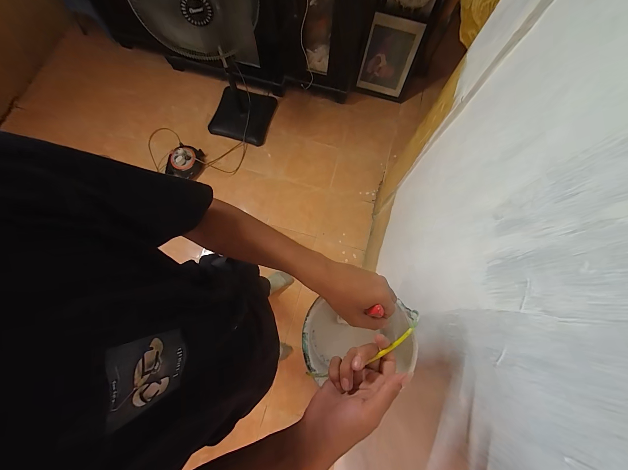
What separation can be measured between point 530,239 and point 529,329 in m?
0.117

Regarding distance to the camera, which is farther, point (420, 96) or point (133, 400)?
point (420, 96)

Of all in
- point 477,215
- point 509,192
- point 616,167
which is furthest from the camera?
point 477,215

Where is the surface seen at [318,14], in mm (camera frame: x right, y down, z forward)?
(24, -1157, 1399)

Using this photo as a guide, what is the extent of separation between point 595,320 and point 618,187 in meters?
0.133

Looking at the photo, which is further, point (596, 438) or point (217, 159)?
point (217, 159)

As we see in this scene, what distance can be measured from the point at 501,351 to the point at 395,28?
69.43 inches

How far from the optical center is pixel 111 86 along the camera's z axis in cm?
165.7

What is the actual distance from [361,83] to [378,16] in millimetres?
361

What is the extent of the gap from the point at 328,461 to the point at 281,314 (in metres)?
1.218

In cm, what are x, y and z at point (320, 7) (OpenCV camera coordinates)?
(3.4, -115.5, 135.6)

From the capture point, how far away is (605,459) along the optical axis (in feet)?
0.700

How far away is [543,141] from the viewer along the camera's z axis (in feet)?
1.274

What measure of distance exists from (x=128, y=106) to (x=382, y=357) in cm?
208.6

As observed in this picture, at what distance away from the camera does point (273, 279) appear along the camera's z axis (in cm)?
141.6

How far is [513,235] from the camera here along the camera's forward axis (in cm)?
38.6

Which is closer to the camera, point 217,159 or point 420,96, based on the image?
point 217,159

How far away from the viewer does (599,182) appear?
0.285 m

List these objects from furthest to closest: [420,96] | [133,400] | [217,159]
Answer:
[420,96] > [217,159] > [133,400]

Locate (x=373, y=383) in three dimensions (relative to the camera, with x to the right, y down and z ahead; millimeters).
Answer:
(67, 168, 302)

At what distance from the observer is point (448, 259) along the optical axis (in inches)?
21.85

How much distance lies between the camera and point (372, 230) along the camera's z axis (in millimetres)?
1551

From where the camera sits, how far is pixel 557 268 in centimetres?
30.4
